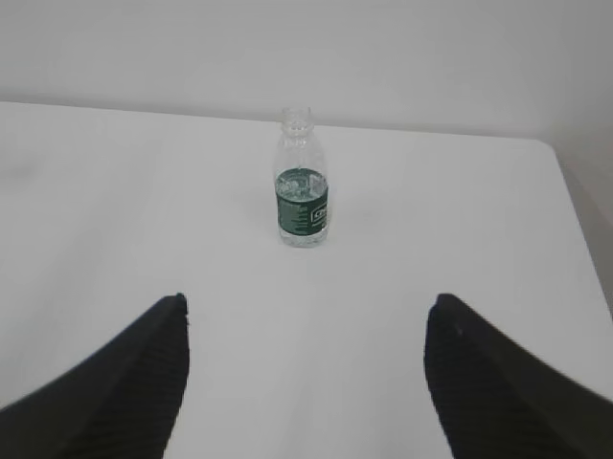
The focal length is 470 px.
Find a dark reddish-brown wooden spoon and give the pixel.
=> dark reddish-brown wooden spoon not found
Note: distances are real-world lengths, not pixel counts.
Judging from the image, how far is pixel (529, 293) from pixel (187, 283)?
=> 37.2 centimeters
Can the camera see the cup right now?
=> nope
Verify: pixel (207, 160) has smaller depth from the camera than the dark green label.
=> nope
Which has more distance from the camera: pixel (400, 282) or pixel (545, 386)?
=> pixel (400, 282)
